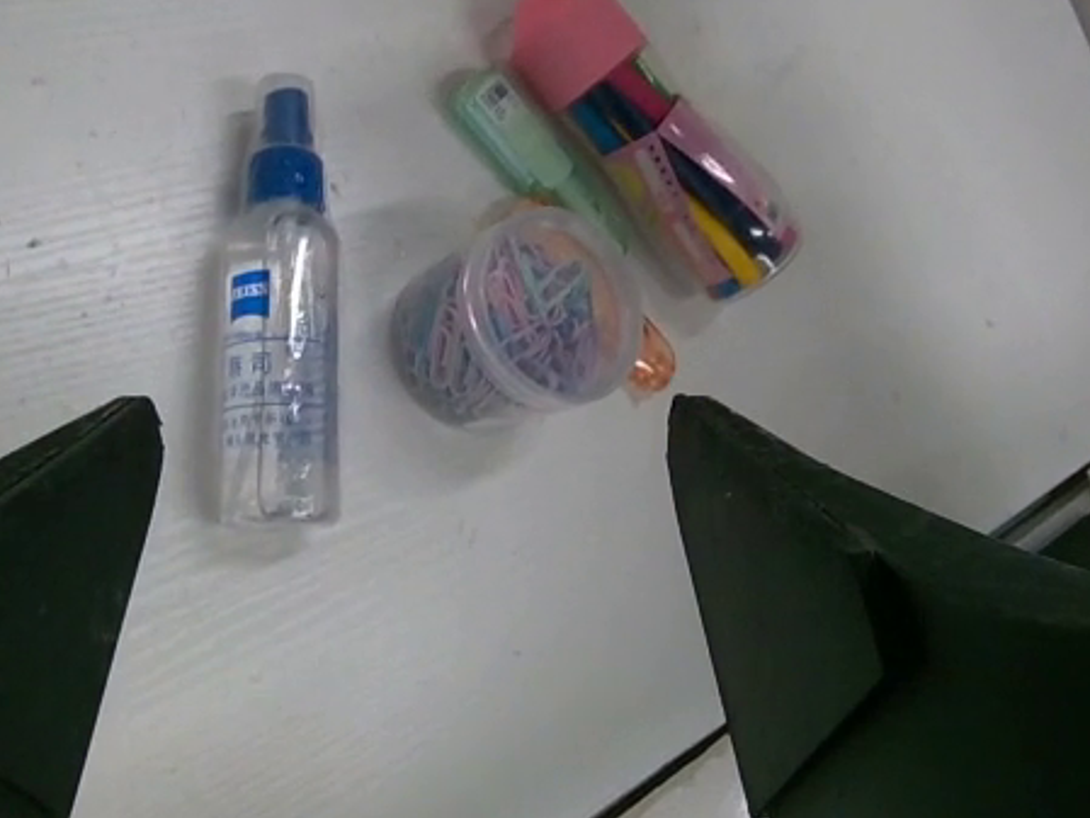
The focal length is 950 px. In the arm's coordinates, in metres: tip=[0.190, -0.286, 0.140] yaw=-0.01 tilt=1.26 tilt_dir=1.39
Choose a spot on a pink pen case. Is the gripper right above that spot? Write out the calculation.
Pink pen case: pixel (656, 154)
Spot straight below the gripper: (189, 511)
Gap right in the picture: about 0.144 m
Gap up in the picture: about 0.127 m
Picture right, in the arm's axes = (cos(yaw), sin(yaw)) = (cos(-0.01), sin(-0.01)) = (1.000, -0.010)
Picture up, in the arm's axes = (-sin(yaw), cos(yaw)) = (0.010, 1.000)
Move = gap right * picture right + gap up * picture up = 0.144 * (1.000, -0.010) + 0.127 * (0.010, 1.000) = (0.145, 0.126) m
Target = tip + move = (0.190, -0.286) + (0.145, 0.126) = (0.335, -0.160) m
Length of the move = sqrt(0.145^2 + 0.126^2) = 0.192 m
Lined up (within 0.02 m)? 0.192 >= 0.02, so no
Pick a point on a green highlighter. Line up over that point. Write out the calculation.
Green highlighter: pixel (523, 134)
Spot straight below the gripper: (189, 511)
Gap right in the picture: about 0.102 m
Gap up in the picture: about 0.134 m
Picture right, in the arm's axes = (cos(yaw), sin(yaw)) = (cos(-0.01), sin(-0.01)) = (1.000, -0.010)
Picture up, in the arm's axes = (-sin(yaw), cos(yaw)) = (0.010, 1.000)
Move = gap right * picture right + gap up * picture up = 0.102 * (1.000, -0.010) + 0.134 * (0.010, 1.000) = (0.103, 0.133) m
Target = tip + move = (0.190, -0.286) + (0.103, 0.133) = (0.293, -0.153) m
Length of the move = sqrt(0.103^2 + 0.133^2) = 0.168 m
Lined up to begin with (within 0.02 m)? 0.168 >= 0.02, so no
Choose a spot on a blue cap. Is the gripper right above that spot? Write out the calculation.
Blue cap: pixel (287, 173)
Spot straight below the gripper: (189, 511)
Gap right in the picture: about 0.014 m
Gap up in the picture: about 0.093 m
Picture right, in the arm's axes = (cos(yaw), sin(yaw)) = (cos(-0.01), sin(-0.01)) = (1.000, -0.010)
Picture up, in the arm's axes = (-sin(yaw), cos(yaw)) = (0.010, 1.000)
Move = gap right * picture right + gap up * picture up = 0.014 * (1.000, -0.010) + 0.093 * (0.010, 1.000) = (0.015, 0.093) m
Target = tip + move = (0.190, -0.286) + (0.015, 0.093) = (0.205, -0.193) m
Length of the move = sqrt(0.015^2 + 0.093^2) = 0.094 m
Lined up (within 0.02 m)? 0.094 >= 0.02, so no
